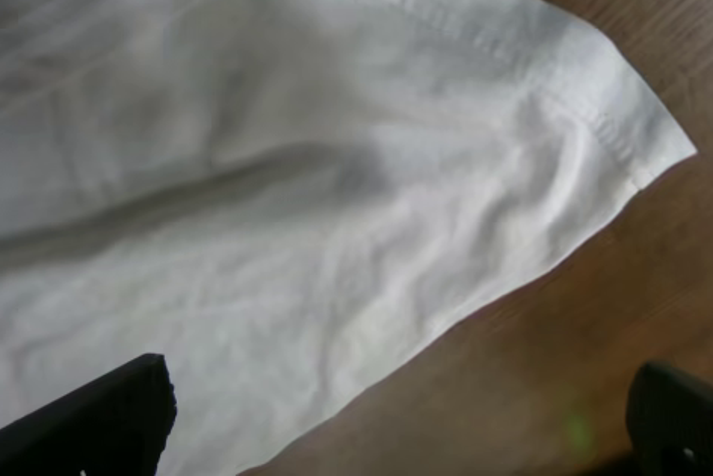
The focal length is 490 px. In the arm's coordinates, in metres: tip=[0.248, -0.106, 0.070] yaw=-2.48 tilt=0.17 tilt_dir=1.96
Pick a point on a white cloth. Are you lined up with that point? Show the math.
White cloth: at (366, 133)
Where the gripper would land: (413, 169)
Offset right in the image ≈ -0.015 m
Offset up in the image ≈ 0.012 m
Image right, in the arm's axes = (cos(yaw), sin(yaw)) = (cos(-2.48), sin(-2.48)) = (-0.789, -0.614)
Image up, in the arm's axes = (-sin(yaw), cos(yaw)) = (0.614, -0.789)
Move = offset right · image right + offset up · image up = -0.015 · (-0.789, -0.614) + 0.012 · (0.614, -0.789) = (0.019, 0.000) m
New position = tip + move = (0.248, -0.106) + (0.019, 0.000) = (0.267, -0.106) m
Distance to move = √(0.019² + 0.000²) = 0.019 m
Lined up (within 0.02 m)? 0.019 < 0.02, so yes
